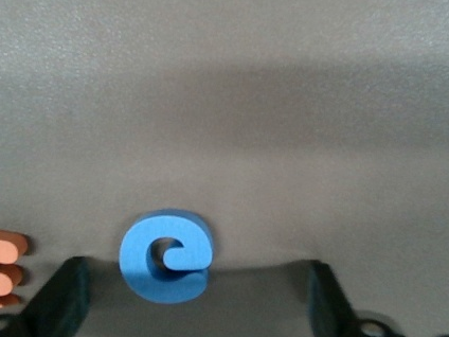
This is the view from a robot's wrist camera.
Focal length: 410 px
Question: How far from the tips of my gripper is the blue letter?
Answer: 2.6 cm

